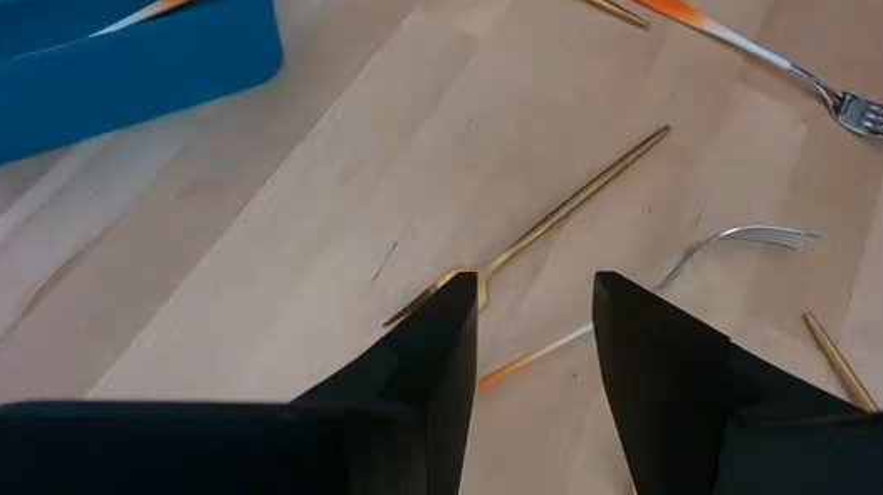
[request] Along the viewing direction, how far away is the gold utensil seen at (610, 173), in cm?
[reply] Seen from the camera, the gold utensil seen at (610, 173) lies at a depth of 28.4 centimeters.
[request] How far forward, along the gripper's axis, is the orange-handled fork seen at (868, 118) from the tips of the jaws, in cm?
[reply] The approach depth from the fingertips to the orange-handled fork seen at (868, 118) is about 21.3 centimeters.
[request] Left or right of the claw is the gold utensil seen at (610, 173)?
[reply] With respect to the fingers, the gold utensil seen at (610, 173) is located on the right.
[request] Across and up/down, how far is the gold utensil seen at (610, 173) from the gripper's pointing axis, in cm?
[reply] To center the gold utensil seen at (610, 173) on the tool axis, the gripper moves 5.5 centimeters right and 2.9 centimeters down.
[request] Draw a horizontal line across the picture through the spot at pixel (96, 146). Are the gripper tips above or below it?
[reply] In the picture, the gripper tips are below the spot at pixel (96, 146).
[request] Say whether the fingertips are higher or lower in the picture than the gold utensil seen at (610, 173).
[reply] The fingertips are lower in the picture.
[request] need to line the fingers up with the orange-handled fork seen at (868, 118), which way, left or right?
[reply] Measured against the claw, the orange-handled fork seen at (868, 118) lies right.
